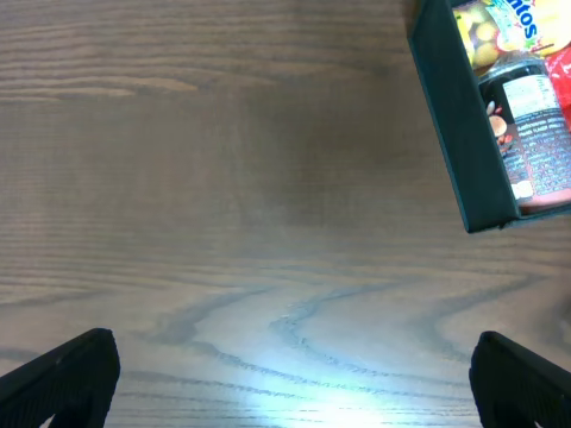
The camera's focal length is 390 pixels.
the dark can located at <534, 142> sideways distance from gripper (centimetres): right: 15.9
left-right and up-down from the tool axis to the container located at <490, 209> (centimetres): right: 14.1, down: 4.4
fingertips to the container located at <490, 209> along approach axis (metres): 0.173
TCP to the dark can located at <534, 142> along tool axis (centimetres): 17.4
